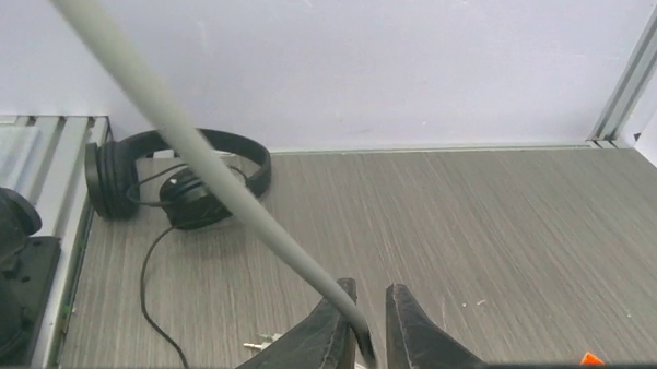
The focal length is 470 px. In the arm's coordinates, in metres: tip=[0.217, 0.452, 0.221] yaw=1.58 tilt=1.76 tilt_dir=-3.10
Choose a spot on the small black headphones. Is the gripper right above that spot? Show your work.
Small black headphones: pixel (191, 207)
Spot straight below the gripper: below the image
Error right in the image ~ -0.129 m
Error up in the image ~ 0.221 m
Image right, in the arm's axes = (cos(yaw), sin(yaw)) = (cos(1.58), sin(1.58)) = (-0.009, 1.000)
Image up, in the arm's axes = (-sin(yaw), cos(yaw)) = (-1.000, -0.009)
Move = error right * image right + error up * image up = -0.129 * (-0.009, 1.000) + 0.221 * (-1.000, -0.009) = (-0.220, -0.131) m
Target = tip + move = (0.217, 0.452) + (-0.220, -0.131) = (-0.003, 0.321) m
Distance to move = sqrt((-0.220)**2 + (-0.131)**2) = 0.256 m
Lined up (within 0.02 m)? 0.256 >= 0.02, so no
